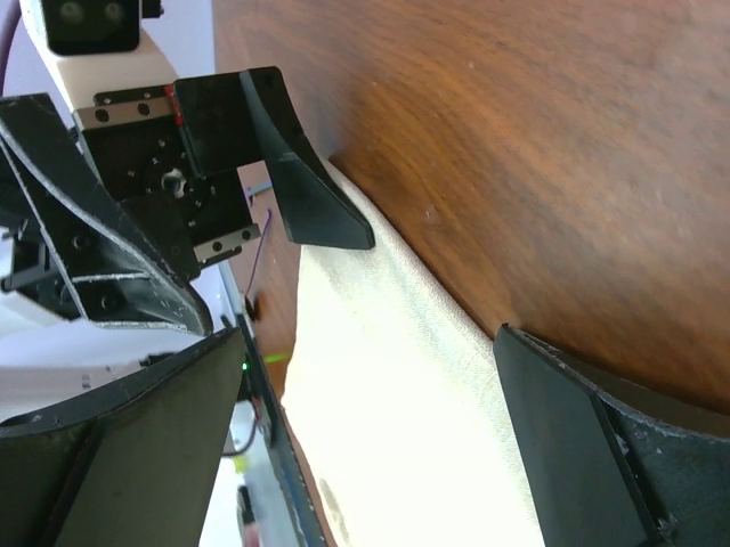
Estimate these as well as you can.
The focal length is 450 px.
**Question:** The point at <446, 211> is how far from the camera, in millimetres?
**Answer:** Approximately 169 mm

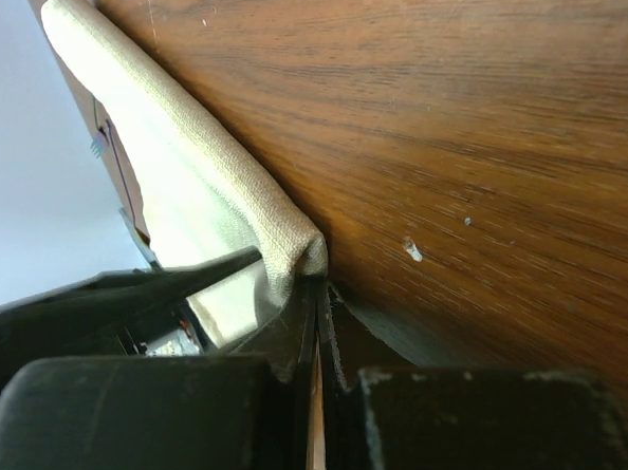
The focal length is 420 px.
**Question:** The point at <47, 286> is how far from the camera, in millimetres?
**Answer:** Approximately 789 mm

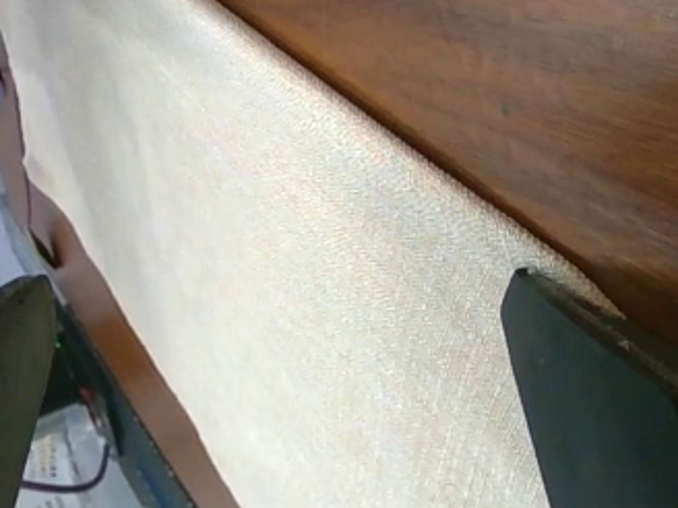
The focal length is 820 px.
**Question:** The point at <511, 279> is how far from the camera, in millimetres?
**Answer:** Approximately 155 mm

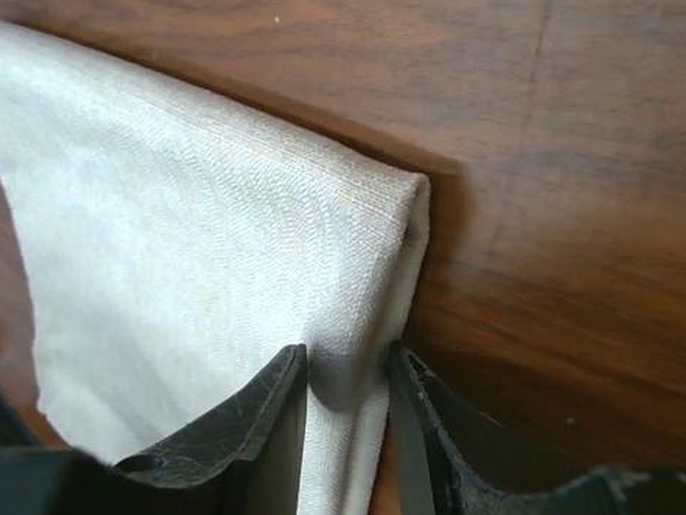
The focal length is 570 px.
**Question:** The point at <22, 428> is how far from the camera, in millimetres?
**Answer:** Approximately 519 mm

